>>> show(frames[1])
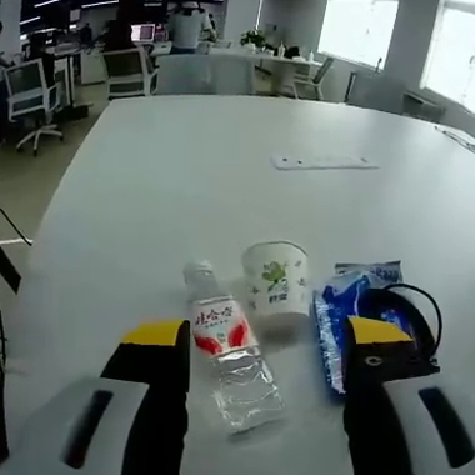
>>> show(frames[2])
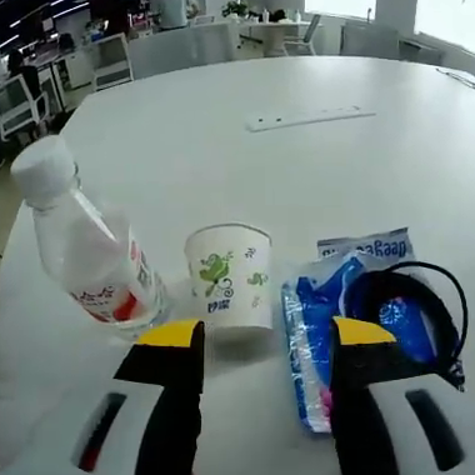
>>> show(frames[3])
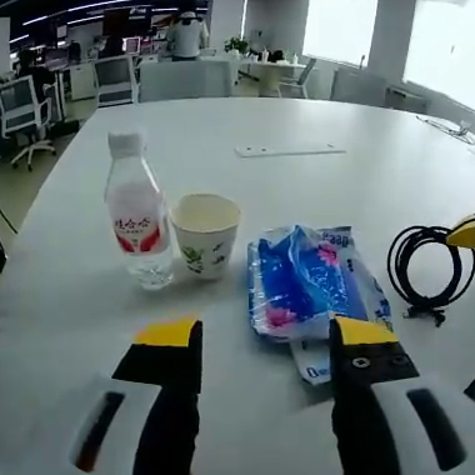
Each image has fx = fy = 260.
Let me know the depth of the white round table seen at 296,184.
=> It's about 49.4 cm away.
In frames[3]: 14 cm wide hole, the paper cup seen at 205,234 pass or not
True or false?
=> True.
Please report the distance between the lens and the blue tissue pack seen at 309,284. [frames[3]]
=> The blue tissue pack seen at 309,284 sits about 24.6 cm away.
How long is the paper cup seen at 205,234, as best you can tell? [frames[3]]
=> close to 9.5 cm
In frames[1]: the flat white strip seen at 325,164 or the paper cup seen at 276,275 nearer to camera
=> The paper cup, by the look of it.
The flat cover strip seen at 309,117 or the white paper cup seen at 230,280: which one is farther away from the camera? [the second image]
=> The flat cover strip, I'd say.
